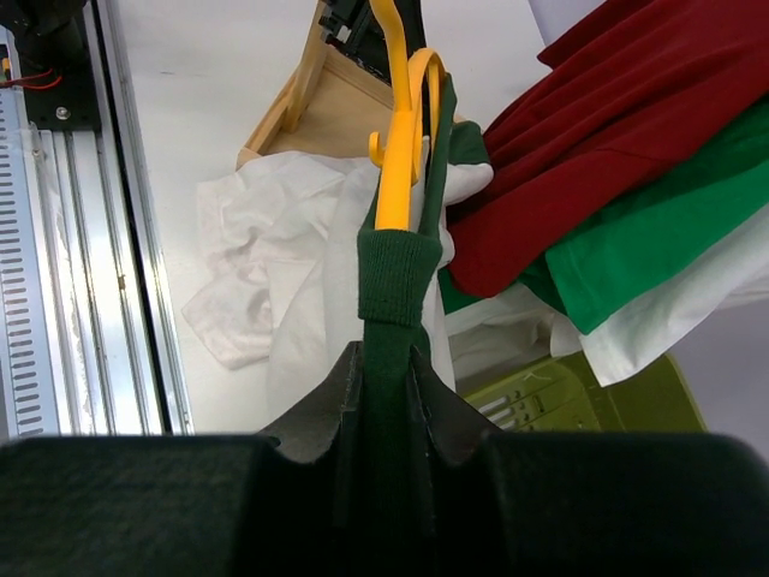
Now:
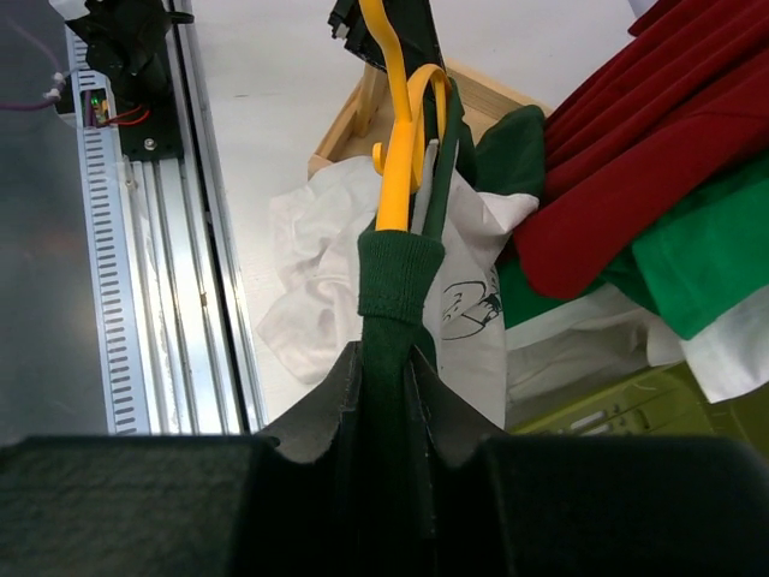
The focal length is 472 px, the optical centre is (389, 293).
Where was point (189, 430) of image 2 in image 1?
[105, 419]
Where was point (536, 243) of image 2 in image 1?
[463, 245]
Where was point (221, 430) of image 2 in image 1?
[141, 419]
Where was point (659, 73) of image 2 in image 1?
[571, 107]
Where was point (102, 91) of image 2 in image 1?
[3, 48]
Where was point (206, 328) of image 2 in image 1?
[123, 312]
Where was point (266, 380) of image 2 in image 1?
[188, 367]
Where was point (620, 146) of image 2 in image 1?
[538, 166]
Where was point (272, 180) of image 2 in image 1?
[199, 164]
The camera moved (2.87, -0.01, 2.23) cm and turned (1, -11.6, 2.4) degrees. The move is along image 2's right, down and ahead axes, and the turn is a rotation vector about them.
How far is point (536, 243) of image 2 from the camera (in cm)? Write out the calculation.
Same point in image 1: (463, 245)
Lens distortion: small
With the camera's turn undone = (463, 245) rotated by (-1, 11.6, -2.4) degrees = (563, 246)
Parallax in x = 563 - 536 = 27 px
Pixels from centre = 563 - 389 = 174 px
Depth = (focal length * move right - pixels from centre * move ahead) / parallax = (472 * 2.87 - 174 * 2.23) / 27 = (1354.64 - 388.02) / 27 = 966.62 / 27 = 35.8 cm
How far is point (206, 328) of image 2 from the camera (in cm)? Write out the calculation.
Same point in image 1: (123, 312)
Lens distortion: small
With the camera's turn undone = (123, 312) rotated by (-1, 11.6, -2.4) degrees = (238, 327)
Parallax in x = 238 - 206 = 32 px
Pixels from centre = 238 - 389 = -151 px
Depth = (focal length * move right - pixels from centre * move ahead) / parallax = (472 * 2.87 - (-151) * 2.23) / 32 = (1354.64 - (-336.73)) / 32 = 1691.37 / 32 = 52.9 cm
